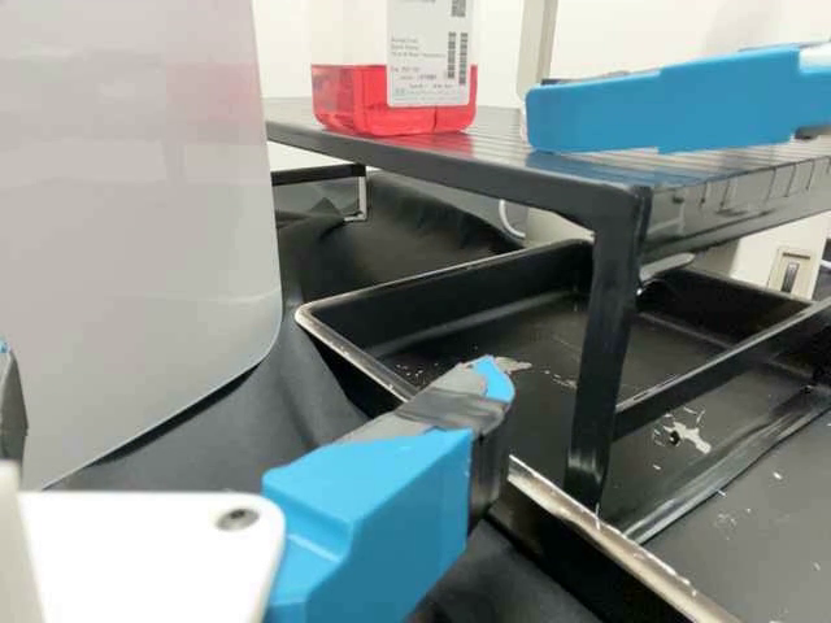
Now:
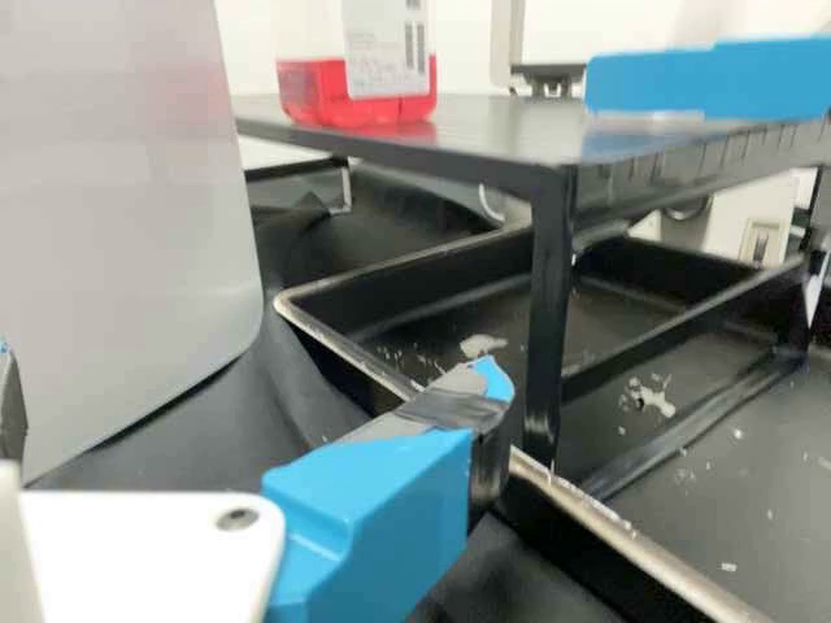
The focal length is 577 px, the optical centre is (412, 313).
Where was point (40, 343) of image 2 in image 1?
[53, 347]
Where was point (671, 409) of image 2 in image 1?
[707, 445]
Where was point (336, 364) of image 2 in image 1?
[359, 381]
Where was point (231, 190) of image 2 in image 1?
[257, 195]
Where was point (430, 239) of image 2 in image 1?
[449, 253]
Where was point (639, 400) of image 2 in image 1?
[673, 434]
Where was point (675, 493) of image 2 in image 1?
[717, 539]
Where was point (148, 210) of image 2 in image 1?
[172, 213]
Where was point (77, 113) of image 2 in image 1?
[106, 109]
